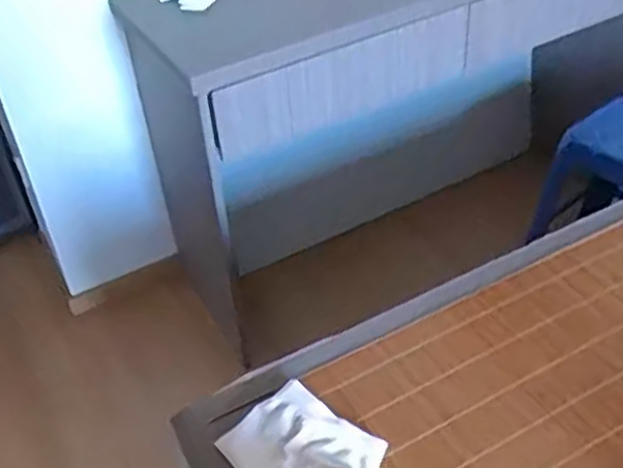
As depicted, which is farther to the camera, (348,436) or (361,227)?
(361,227)

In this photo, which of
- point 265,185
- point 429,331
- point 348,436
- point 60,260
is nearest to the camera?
point 348,436

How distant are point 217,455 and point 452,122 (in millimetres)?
1414

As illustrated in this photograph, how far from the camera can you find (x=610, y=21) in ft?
6.070

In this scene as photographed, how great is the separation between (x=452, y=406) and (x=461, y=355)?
3.71 inches

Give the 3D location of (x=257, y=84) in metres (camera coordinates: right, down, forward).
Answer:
(-0.102, -0.279, 1.372)

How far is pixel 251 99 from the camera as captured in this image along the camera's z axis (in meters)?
1.386

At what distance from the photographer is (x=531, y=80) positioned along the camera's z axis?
2118mm

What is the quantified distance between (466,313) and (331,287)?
1.075 metres

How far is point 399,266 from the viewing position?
2259 mm

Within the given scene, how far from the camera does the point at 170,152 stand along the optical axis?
2.029 meters

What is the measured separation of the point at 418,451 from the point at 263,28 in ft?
3.410

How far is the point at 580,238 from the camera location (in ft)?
4.138

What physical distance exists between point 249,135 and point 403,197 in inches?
35.39

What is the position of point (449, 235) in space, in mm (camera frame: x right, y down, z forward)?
(413, 4, 2265)

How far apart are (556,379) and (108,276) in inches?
57.28

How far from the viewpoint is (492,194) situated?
2.261 meters

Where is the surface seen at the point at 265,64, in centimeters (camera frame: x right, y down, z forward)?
(-8.5, -31.1, 135.2)

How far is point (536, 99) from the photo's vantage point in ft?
6.933

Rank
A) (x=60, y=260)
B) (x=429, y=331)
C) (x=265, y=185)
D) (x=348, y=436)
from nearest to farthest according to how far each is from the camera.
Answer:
(x=348, y=436), (x=429, y=331), (x=265, y=185), (x=60, y=260)

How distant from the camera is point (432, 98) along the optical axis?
5.550ft

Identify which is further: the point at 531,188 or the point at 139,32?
the point at 531,188
